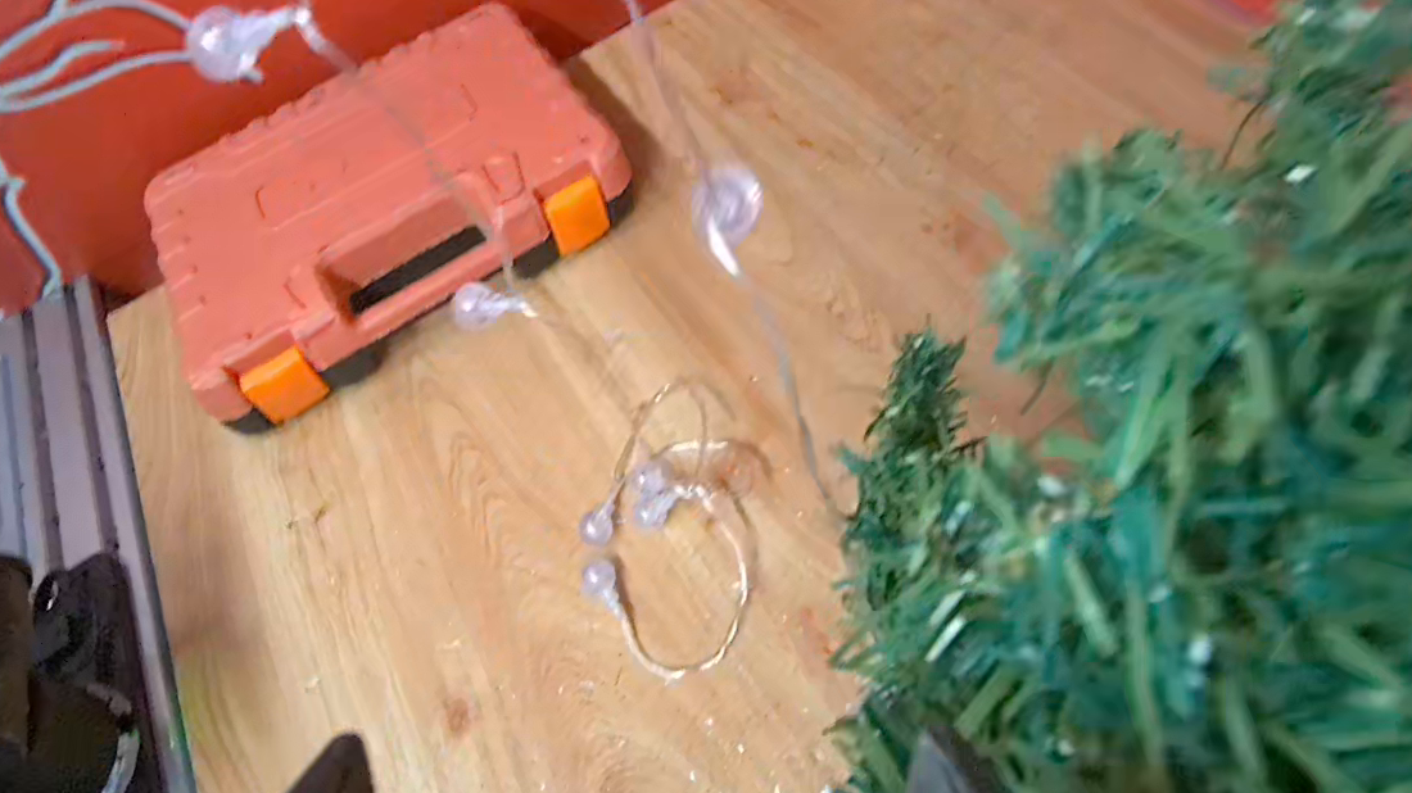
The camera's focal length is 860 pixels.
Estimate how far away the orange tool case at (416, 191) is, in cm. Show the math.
Physical size ≈ 26.4 cm
Opposite edges: (174, 323), (584, 101)
Size in the image = √((584 - 174)² + (323 - 101)²) = 466 px
Distance from the camera = focal length × physical size / size in the image = 860 × 26.4 / 466 = 48.7 cm
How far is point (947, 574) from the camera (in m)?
0.140
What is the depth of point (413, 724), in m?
0.394
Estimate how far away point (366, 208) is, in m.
0.510
